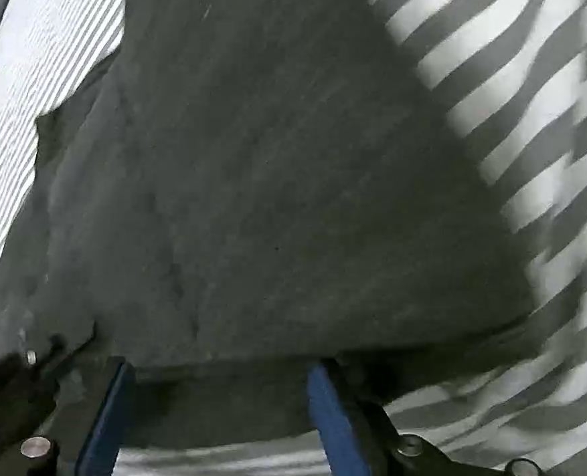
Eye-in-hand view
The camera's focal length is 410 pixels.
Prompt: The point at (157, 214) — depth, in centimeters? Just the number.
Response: 16.2

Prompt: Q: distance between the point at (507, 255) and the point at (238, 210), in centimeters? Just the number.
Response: 8.3

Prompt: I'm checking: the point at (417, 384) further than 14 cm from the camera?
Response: nope

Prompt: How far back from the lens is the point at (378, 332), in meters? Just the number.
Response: 0.104

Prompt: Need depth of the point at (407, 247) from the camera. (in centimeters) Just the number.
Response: 10.2

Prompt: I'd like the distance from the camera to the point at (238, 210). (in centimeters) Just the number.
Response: 13.4

